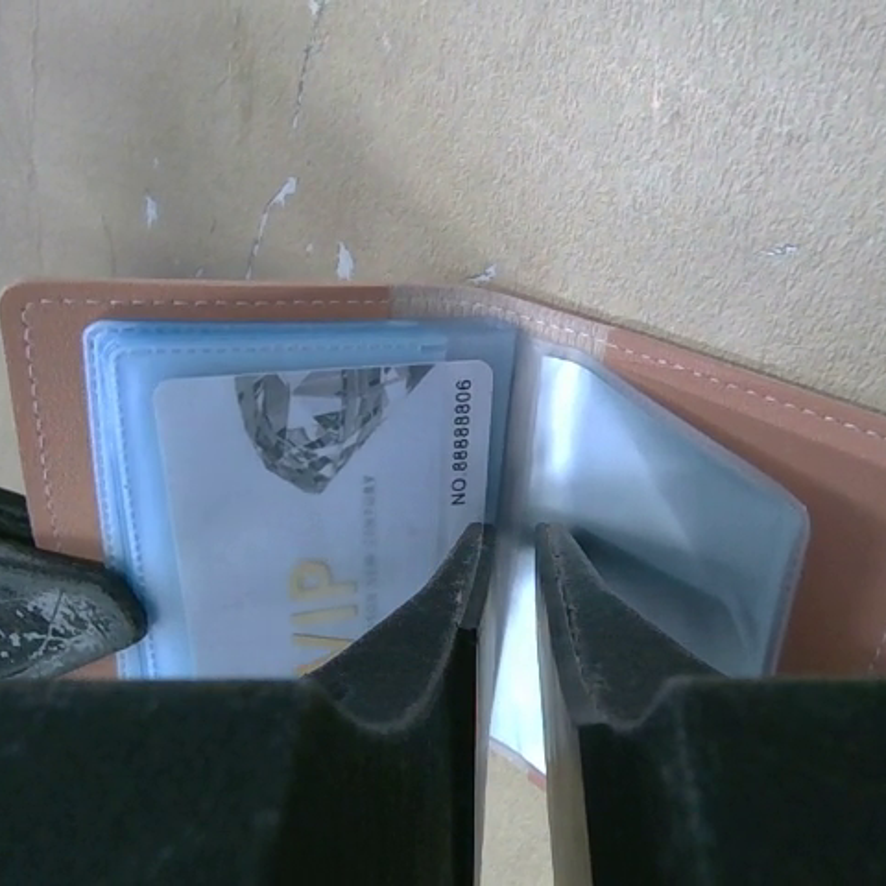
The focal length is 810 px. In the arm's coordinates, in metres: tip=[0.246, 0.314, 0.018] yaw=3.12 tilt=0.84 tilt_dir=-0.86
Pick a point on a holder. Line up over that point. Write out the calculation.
Holder: at (877, 508)
Spot straight below the gripper: (529, 529)
Gap right in the image: about 0.061 m
Gap up in the image: about 0.017 m
Image right, in the arm's axes = (cos(yaw), sin(yaw)) = (cos(3.12), sin(3.12)) = (-1.000, 0.022)
Image up, in the arm's axes = (-sin(yaw), cos(yaw)) = (-0.022, -1.000)
Move = gap right * image right + gap up * image up = 0.061 * (-1.000, 0.022) + 0.017 * (-0.022, -1.000) = (-0.061, -0.016) m
New position = tip + move = (0.246, 0.314) + (-0.061, -0.016) = (0.185, 0.298) m
Distance to move = sqrt((-0.061)^2 + (-0.016)^2) = 0.063 m
Lined up before moving (within 0.02 m)? 0.063 >= 0.02, so no
